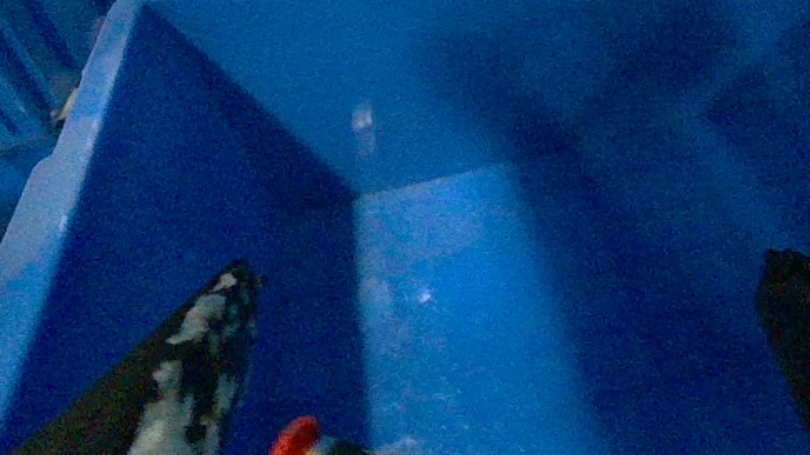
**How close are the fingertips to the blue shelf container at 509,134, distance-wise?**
0.300 metres

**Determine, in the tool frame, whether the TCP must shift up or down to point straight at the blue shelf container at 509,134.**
down

